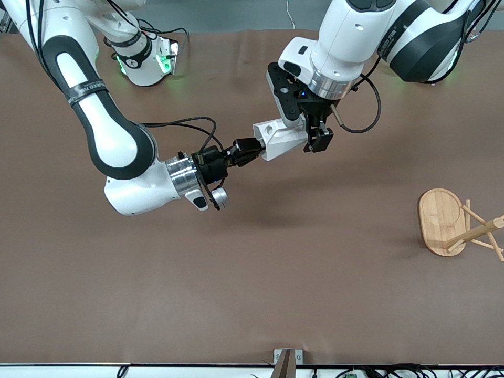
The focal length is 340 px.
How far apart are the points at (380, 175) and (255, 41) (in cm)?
72.2
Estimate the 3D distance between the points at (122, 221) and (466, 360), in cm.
111.6
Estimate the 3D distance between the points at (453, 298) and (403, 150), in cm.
49.5
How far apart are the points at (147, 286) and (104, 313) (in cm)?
14.3
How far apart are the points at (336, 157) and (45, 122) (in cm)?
106.8
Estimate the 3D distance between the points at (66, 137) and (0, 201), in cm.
29.8
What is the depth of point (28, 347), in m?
0.990
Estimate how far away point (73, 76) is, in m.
0.561
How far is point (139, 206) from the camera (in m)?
0.683
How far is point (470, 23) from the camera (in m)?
0.501
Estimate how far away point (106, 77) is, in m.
1.320
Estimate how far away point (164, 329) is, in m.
1.000
